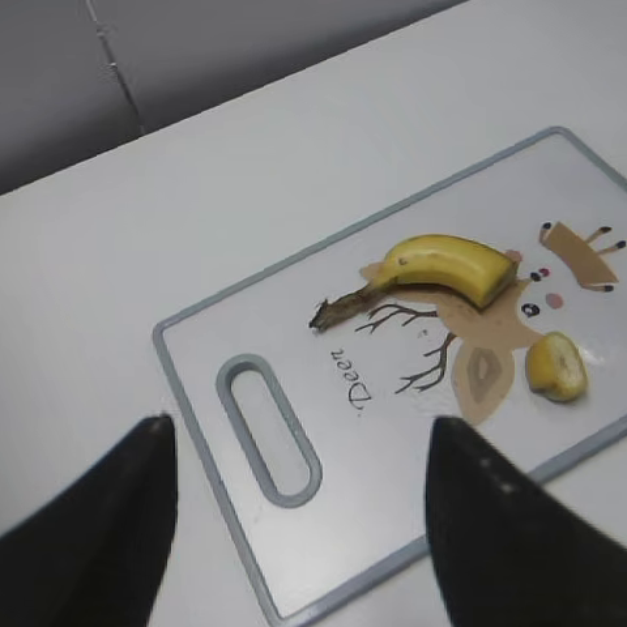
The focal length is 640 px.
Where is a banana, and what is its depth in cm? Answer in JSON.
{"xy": [555, 372], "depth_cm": 38.9}
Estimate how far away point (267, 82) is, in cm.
64.7
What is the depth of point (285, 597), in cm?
36.7
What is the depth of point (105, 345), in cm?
48.0
